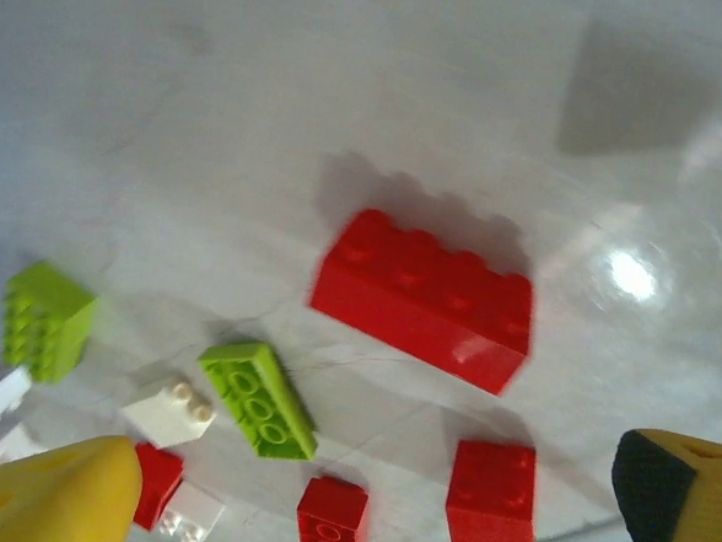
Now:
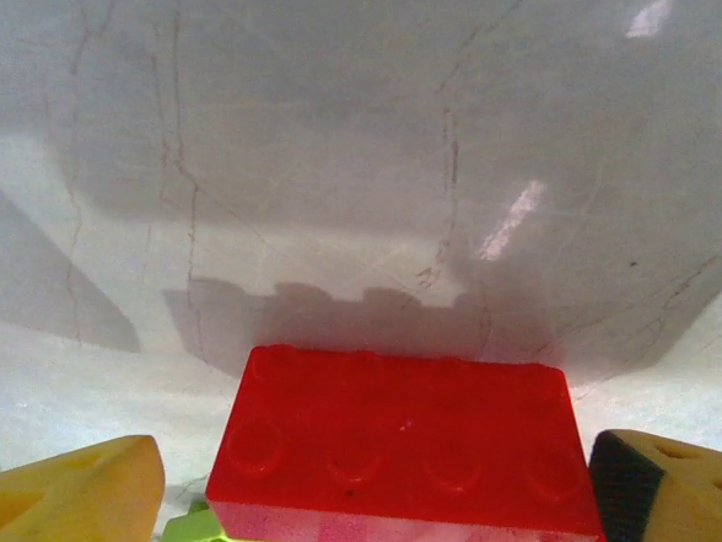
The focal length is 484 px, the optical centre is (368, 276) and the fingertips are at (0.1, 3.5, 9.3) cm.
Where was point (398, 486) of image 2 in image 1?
[428, 294]
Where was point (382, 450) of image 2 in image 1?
[424, 276]
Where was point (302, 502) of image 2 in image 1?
[377, 284]
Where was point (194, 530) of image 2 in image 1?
[233, 352]
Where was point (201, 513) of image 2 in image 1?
[239, 345]
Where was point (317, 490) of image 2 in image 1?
[385, 282]
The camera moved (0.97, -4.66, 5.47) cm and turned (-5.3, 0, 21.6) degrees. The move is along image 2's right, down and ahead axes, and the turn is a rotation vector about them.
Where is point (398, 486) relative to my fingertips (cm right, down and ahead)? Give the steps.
Same point in image 1: (428, 294)
Lens distortion: small
Corrected for the turn = (428, 294) rotated by (5.3, 0, -21.6) degrees = (422, 227)
Shift in y = 227 − 486 = -259 px
Pixels from centre = 227 − 276 = -49 px
Depth = (focal length × move down − pixels from centre × move ahead) ÷ shift = (484 × (-4.66) − (-49) × 5.47) ÷ (-259) = (-2255.44 − (-268.03)) ÷ (-259) = -1987.41 ÷ (-259) = 7.7 cm
Right of the camera = (x − centre x) × depth ÷ focal length = (398 − 368) × 7.7 ÷ 484 = 0.5 cm
Down from the camera = (y − centre y) × depth ÷ focal length = (486 − 276) × 7.7 ÷ 484 = 3.3 cm
Offset = (right, down, depth) − fingertips = (0.5, 3.3, 7.7) − (0.1, 3.5, 9.3) = (0.4, -0.2, -1.6) cm
Would the fingertips close on that exact spot? yes
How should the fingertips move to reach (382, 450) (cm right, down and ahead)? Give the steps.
Same point in image 1: (424, 276)
Lens distortion: small
Corrected for the turn = (424, 276) rotated by (5.3, 0, -21.6) degrees = (412, 211)
Shift in y = 211 − 450 = -239 px
Pixels from centre = 211 − 276 = -65 px
Depth = (focal length × move down − pixels from centre × move ahead) ÷ shift = (484 × (-4.66) − (-65) × 5.47) ÷ (-239) = (-2255.44 − (-355.55)) ÷ (-239) = -1899.89 ÷ (-239) = 7.9 cm
Right of the camera = (x − centre x) × depth ÷ focal length = (382 − 368) × 7.9 ÷ 484 = 0.2 cm
Down from the camera = (y − centre y) × depth ÷ focal length = (450 − 276) × 7.9 ÷ 484 = 2.8 cm
Offset = (right, down, depth) − fingertips = (0.2, 2.8, 7.9) − (0.1, 3.5, 9.3) = (0.1, -0.7, -1.4) cm
Would the fingertips close on that exact spot? maybe
